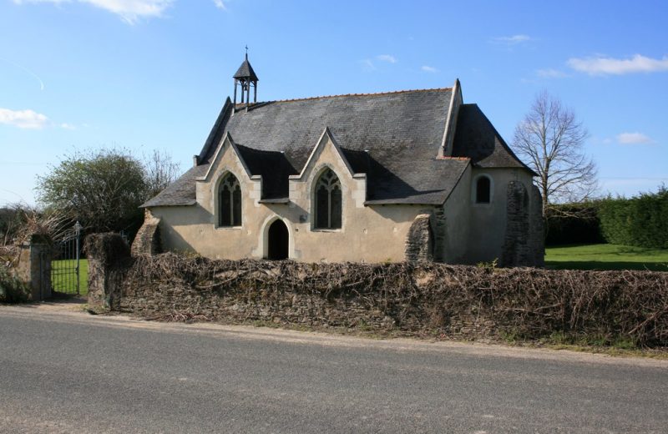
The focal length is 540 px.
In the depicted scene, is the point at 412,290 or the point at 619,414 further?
the point at 412,290

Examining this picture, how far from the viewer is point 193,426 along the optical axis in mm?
5828

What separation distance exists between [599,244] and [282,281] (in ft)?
113

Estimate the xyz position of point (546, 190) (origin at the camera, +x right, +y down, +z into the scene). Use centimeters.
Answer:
(1640, -203, 4194)

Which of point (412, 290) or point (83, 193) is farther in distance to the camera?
point (83, 193)

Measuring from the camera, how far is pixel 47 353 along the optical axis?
942cm

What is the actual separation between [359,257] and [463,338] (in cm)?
982

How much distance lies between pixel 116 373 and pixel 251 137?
20.1 meters

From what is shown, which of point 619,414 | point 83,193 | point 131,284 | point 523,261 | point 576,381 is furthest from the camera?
point 83,193

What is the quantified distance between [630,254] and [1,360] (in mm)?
32251

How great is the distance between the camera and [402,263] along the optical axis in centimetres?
1167

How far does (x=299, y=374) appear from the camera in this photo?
814 centimetres

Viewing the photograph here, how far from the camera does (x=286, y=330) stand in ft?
40.1

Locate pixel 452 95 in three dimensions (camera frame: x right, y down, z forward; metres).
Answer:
(5.22, -5.33, 23.84)

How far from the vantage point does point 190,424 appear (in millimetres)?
5902

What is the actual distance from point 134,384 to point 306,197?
1478 centimetres

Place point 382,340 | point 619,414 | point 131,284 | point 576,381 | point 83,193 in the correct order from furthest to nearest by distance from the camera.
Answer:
point 83,193
point 131,284
point 382,340
point 576,381
point 619,414

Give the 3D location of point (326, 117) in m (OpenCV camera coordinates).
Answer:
(-0.34, -4.77, 25.97)

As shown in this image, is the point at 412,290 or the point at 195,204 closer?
the point at 412,290

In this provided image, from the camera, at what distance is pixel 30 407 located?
6.46 meters

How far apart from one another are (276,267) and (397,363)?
4.54 m

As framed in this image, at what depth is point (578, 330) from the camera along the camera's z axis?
1045cm

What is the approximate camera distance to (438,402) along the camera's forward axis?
673 centimetres
